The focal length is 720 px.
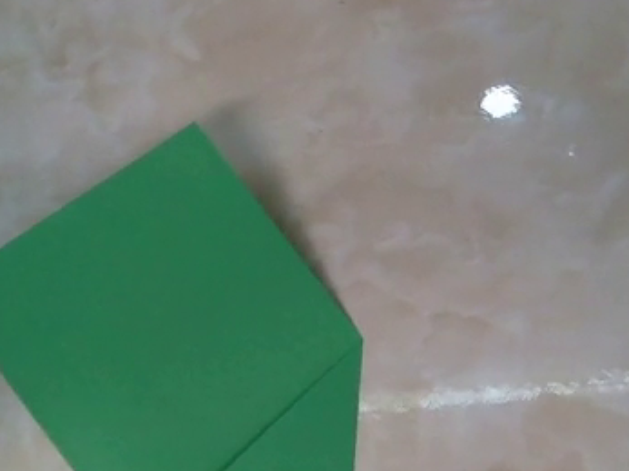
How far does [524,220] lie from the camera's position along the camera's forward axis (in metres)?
0.21

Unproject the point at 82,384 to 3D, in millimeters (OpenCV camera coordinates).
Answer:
(-69, 45, 224)

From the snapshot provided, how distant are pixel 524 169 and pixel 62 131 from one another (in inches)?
7.74

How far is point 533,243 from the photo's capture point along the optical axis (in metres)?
0.21

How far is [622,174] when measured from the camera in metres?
0.20

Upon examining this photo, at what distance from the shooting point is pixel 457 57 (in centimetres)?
23.4

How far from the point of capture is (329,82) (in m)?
0.26

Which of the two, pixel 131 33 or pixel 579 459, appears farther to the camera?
pixel 131 33

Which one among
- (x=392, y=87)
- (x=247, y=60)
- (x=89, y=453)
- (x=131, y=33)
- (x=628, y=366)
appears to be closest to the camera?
(x=628, y=366)

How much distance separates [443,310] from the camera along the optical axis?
0.728ft

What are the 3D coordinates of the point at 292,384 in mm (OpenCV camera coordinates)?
(-6, 48, 229)

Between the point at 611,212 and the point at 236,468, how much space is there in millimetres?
138

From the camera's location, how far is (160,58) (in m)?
0.29

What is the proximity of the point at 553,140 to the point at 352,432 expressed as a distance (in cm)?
11.3

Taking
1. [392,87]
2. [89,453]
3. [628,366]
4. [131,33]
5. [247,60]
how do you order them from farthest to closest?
[131,33], [247,60], [392,87], [89,453], [628,366]

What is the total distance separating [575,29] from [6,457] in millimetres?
268

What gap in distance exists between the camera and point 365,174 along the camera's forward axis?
0.24 meters

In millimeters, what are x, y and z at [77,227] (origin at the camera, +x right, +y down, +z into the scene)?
(-73, -2, 234)

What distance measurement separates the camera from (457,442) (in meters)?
0.21

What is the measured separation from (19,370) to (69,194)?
0.10 m

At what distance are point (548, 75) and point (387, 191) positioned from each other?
0.06 metres

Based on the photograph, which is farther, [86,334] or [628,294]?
[86,334]

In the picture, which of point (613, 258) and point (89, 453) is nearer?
point (613, 258)
